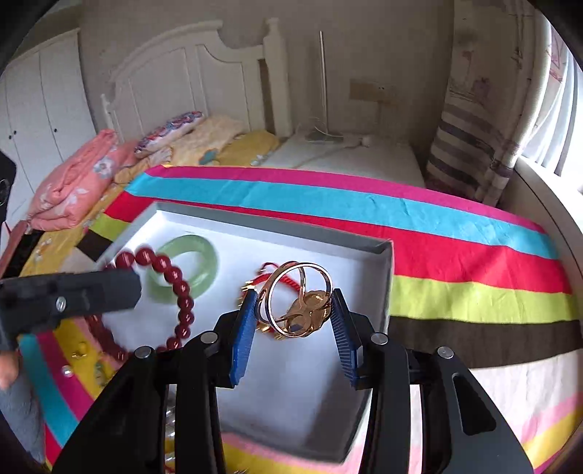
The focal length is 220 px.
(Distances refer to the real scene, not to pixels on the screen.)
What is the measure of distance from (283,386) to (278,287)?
84 mm

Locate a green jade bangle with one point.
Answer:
[204,255]

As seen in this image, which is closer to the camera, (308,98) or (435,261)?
(435,261)

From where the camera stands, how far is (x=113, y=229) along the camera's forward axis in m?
0.284

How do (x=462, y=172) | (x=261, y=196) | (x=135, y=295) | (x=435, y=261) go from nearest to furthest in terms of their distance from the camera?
(x=135, y=295) < (x=435, y=261) < (x=261, y=196) < (x=462, y=172)

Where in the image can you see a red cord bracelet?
(288, 283)

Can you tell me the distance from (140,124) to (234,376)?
1700mm

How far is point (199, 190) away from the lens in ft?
1.082

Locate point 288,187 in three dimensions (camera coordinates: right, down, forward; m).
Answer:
(-0.007, -0.075, 0.309)

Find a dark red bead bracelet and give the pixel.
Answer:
[175, 284]

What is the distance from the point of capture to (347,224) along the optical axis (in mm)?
250

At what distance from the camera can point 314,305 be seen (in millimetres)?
125

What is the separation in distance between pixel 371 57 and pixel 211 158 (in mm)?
764

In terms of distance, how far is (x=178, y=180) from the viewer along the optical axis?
365mm

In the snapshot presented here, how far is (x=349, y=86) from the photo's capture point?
0.743 meters

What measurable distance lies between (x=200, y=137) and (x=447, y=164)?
2.980 feet

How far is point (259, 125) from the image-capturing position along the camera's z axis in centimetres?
95.6

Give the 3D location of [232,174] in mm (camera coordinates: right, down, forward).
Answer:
(-102, -112, 355)

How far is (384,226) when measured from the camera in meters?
0.240

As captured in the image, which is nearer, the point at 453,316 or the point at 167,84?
the point at 453,316
